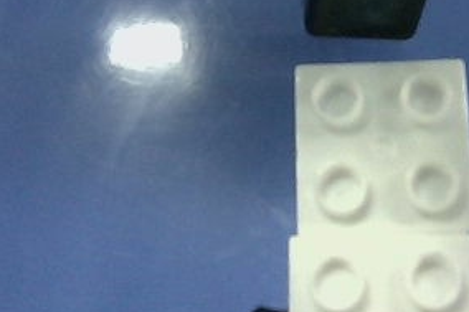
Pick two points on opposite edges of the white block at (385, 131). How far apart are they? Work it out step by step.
True span ≈ 2.9 cm
Edge pixels: (384, 63), (388, 228)
Apparent span = √((388 − 384)² + (228 − 63)²) = 165 px
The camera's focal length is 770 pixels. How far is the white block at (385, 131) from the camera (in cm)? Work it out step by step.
Depth = focal length × true span ÷ apparent span = 770 × 2.9 ÷ 165 = 13.5 cm
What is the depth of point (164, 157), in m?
0.161
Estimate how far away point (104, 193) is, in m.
0.159
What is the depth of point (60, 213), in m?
0.158
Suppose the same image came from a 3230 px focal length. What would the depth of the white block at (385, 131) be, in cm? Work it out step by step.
Depth = focal length × true span ÷ apparent span = 3230 × 2.9 ÷ 165 = 56.8 cm
